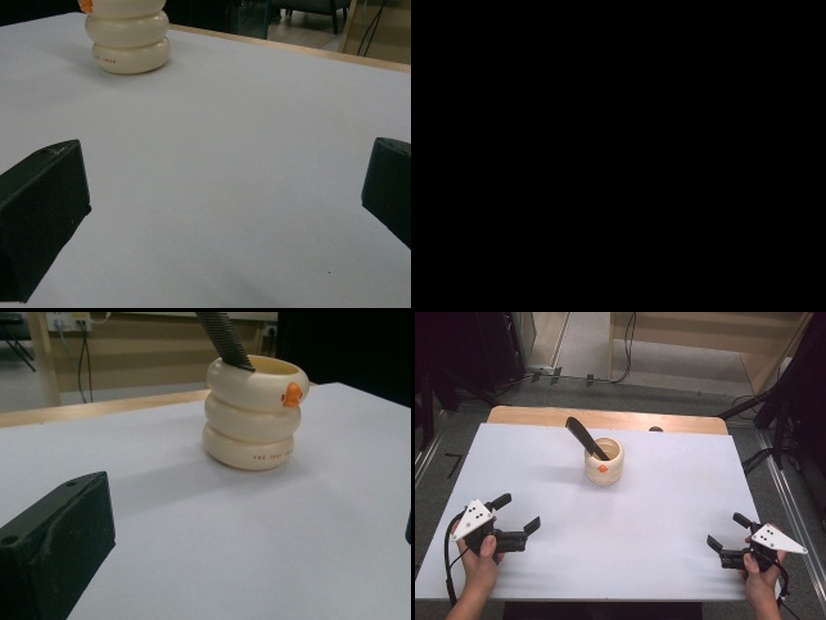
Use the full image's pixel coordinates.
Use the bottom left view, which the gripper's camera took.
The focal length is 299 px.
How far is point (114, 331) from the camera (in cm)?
139.7
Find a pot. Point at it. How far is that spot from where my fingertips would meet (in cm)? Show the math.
Where the fingertips would meet: at (254, 482), depth ~ 11.2 cm
Pot: at (253, 421), depth ~ 28.1 cm
Forward = object depth - fingertip depth = 28.1 - 11.2 = 16.9 cm
Right of the fingertips ~ 1.4 cm
Down from the fingertips ~ -5.4 cm
Distance = sqrt(forward**2 + right**2 + down**2) = sqrt(16.9**2 + 1.4**2 + (-5.4)**2) = 17.8 cm
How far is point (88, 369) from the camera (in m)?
1.415
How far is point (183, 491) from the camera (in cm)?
27.6
